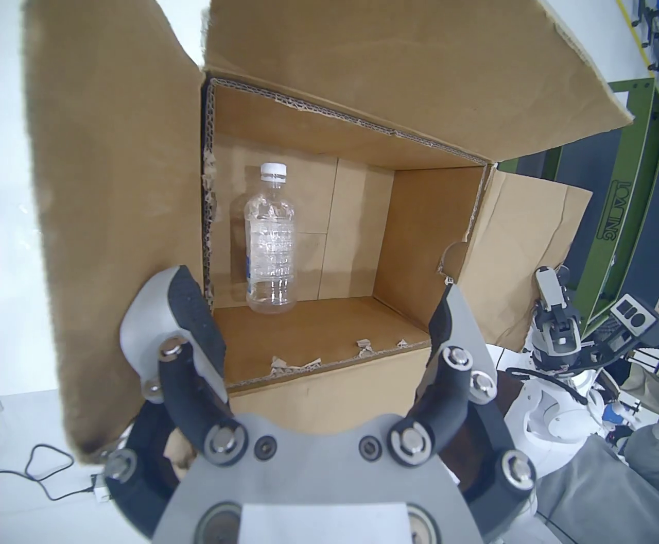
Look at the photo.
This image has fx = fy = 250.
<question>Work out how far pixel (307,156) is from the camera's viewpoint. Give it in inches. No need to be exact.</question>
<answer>About 13in</answer>
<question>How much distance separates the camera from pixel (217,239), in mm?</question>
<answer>About 311mm</answer>
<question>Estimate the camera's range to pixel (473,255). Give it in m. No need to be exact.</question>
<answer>About 0.30m</answer>
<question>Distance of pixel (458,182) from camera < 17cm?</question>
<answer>No</answer>
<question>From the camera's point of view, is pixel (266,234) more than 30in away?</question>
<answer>No</answer>
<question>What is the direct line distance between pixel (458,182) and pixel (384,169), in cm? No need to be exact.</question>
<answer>About 12cm</answer>
